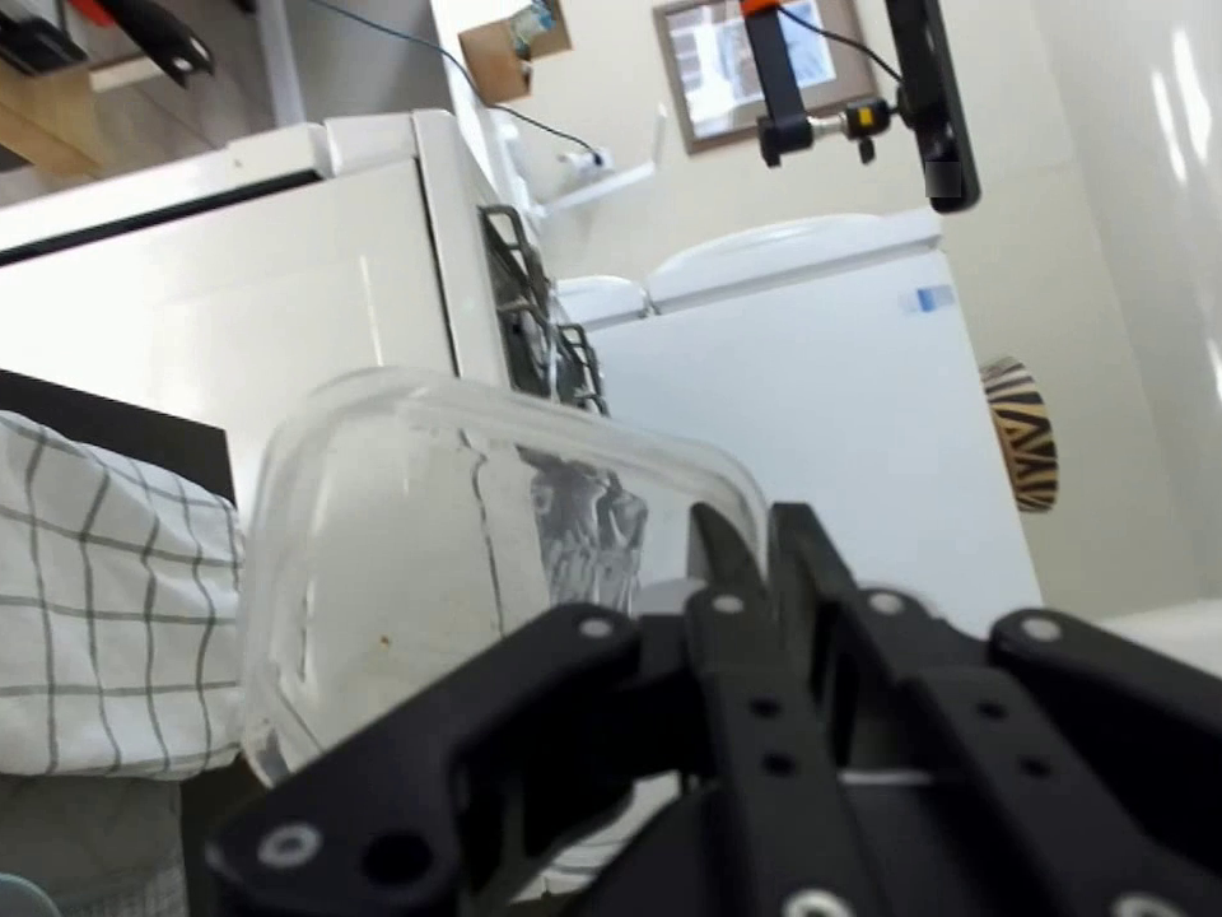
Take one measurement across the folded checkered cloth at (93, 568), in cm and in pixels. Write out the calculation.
Physical size ≈ 14.4 cm
Opposite edges: (81, 774), (100, 449)
Apparent size = sqrt((100 - 81)^2 + (774 - 449)^2) = 326 px
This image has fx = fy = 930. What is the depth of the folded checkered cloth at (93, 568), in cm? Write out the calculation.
Depth = focal length * physical size / apparent size = 930 * 14.4 / 326 = 41.1 cm
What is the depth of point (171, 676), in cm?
46.0
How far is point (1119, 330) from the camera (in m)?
2.279
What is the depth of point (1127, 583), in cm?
221.8
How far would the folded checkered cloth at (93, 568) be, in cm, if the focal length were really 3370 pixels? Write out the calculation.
Depth = focal length * physical size / apparent size = 3370 * 14.4 / 326 = 148.9 cm
